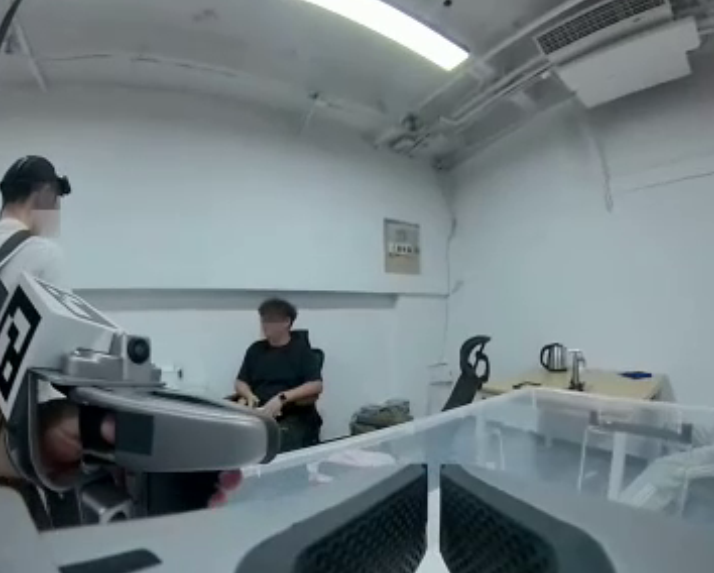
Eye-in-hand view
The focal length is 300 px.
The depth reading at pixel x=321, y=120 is 2.85m.
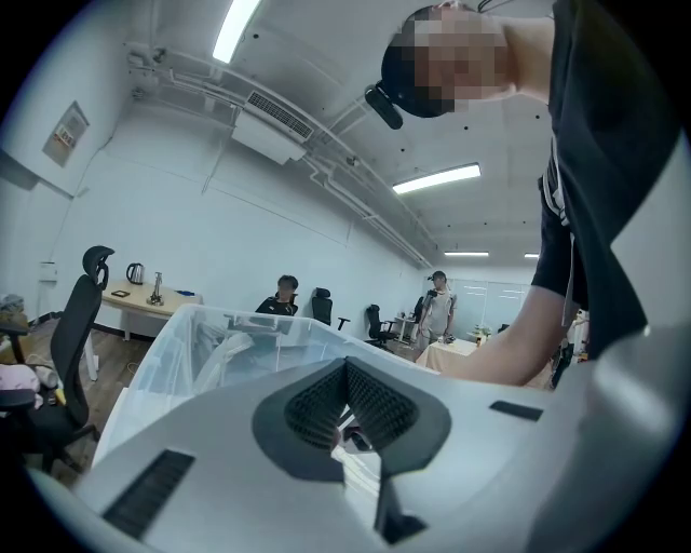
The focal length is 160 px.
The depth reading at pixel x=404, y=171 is 2.72m.
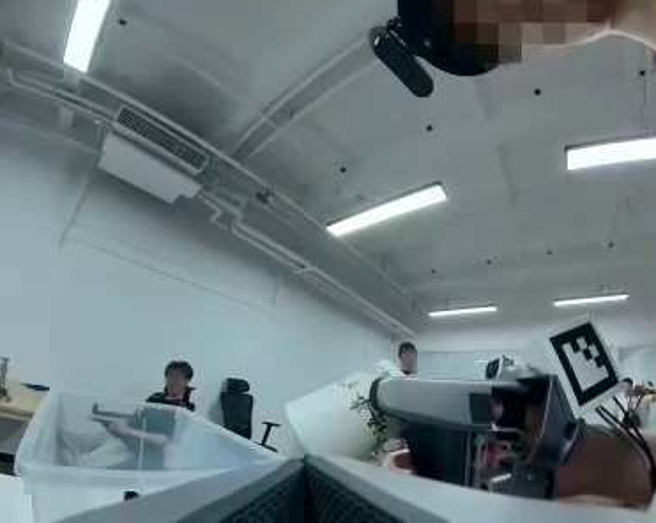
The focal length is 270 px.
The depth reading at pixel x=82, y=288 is 1.92m.
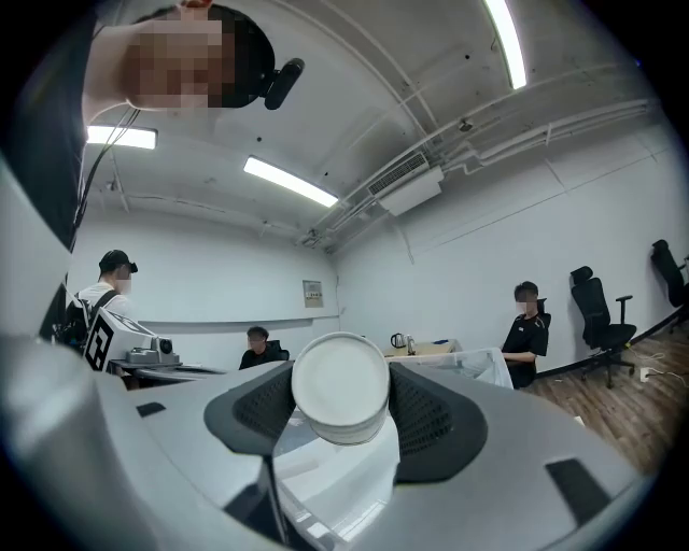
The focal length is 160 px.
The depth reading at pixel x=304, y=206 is 2.70m.
